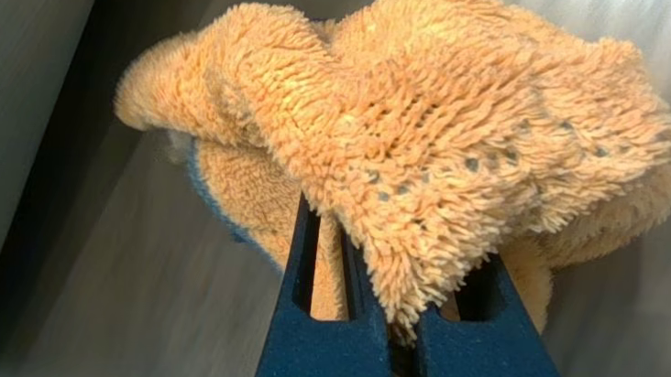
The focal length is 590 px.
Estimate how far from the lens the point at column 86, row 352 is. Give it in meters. 0.240
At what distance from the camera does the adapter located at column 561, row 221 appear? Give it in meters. Adapter not found.
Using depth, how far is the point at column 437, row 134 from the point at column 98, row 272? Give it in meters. 0.183
